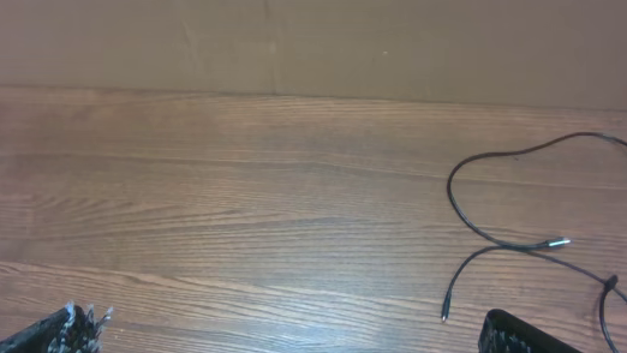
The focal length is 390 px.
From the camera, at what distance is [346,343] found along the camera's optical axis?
0.53m

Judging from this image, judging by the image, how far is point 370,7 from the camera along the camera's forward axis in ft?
1.98

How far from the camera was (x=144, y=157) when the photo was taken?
0.69 meters

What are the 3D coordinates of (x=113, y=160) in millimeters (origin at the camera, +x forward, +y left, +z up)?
(694, 368, 30)

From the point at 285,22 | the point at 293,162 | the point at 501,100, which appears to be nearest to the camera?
the point at 285,22

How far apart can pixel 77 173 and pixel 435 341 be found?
652mm

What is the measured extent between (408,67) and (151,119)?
490mm

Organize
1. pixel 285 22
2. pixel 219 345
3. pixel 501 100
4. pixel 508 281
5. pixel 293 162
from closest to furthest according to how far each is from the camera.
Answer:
pixel 219 345 < pixel 508 281 < pixel 285 22 < pixel 293 162 < pixel 501 100

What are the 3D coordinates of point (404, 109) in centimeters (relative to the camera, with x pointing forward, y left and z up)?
(74.9, -17.0, 12.6)

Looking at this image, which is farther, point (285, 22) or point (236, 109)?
point (236, 109)

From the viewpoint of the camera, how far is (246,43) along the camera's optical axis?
2.217 ft

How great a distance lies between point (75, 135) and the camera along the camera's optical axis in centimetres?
72.5

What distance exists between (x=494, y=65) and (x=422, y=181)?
0.766 ft

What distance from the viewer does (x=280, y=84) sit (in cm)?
75.0

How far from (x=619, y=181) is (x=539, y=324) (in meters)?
0.30

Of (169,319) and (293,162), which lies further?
(293,162)

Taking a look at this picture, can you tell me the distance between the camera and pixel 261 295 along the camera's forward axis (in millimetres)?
564

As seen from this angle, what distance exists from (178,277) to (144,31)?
426mm

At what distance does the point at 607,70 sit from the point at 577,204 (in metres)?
0.23

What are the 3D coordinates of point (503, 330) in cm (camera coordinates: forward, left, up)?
(8.7, -4.2, -3.4)

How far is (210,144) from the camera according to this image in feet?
2.33

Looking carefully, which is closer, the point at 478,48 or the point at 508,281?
the point at 508,281

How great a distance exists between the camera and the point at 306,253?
0.60 metres
